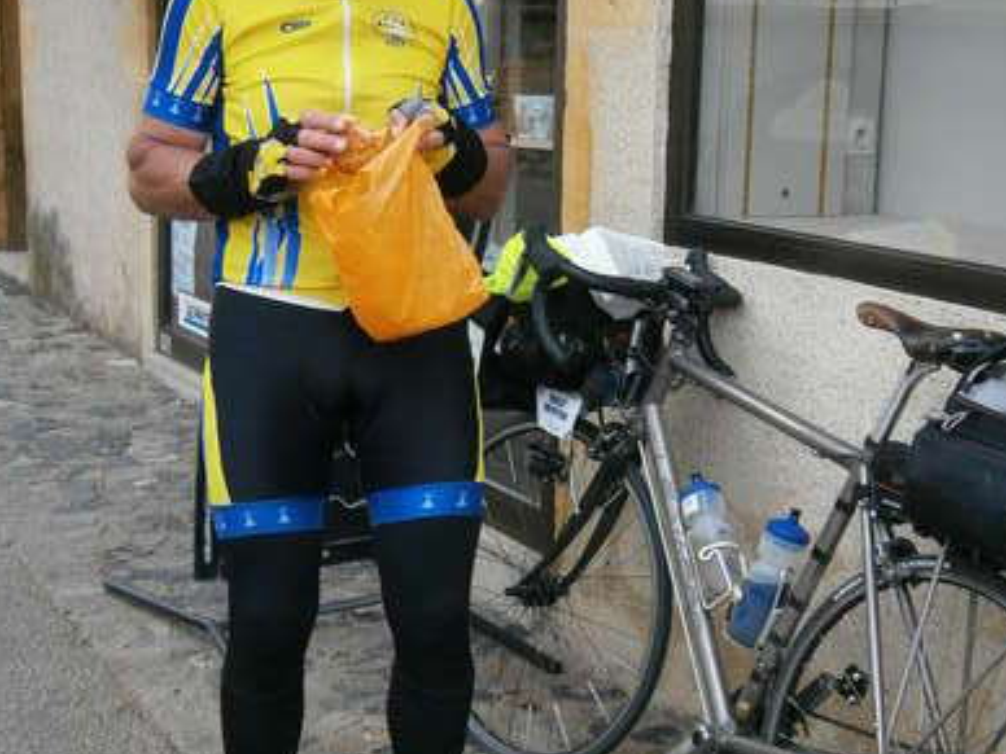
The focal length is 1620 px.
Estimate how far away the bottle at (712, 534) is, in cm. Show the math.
Edges: (695, 473), (730, 605)
Actual size ≈ 23.4 cm
Size in pixels = √((730 - 695)² + (605 - 473)²) = 137 px
Distance = focal length × actual size / size in pixels = 1620 × 23.4 / 137 = 276.7 cm
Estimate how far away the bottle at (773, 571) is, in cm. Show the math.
Edges: (798, 510), (736, 644)
Actual size ≈ 24.1 cm
Size in pixels = √((798 - 736)² + (644 - 510)²) = 148 px
Distance = focal length × actual size / size in pixels = 1620 × 24.1 / 148 = 263.8 cm
